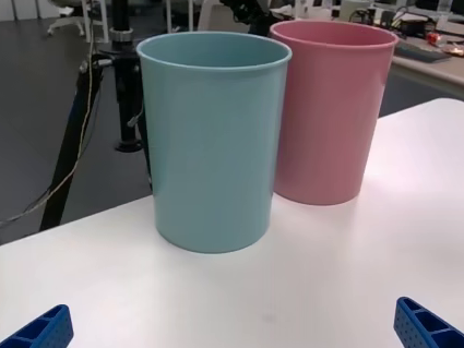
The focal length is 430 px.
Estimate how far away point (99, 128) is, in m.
3.064
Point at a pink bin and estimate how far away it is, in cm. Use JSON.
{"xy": [331, 116], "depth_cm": 53.4}
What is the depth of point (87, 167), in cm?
257.1
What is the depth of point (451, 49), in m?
1.906
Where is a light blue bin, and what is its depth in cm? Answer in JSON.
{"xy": [211, 148], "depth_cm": 43.4}
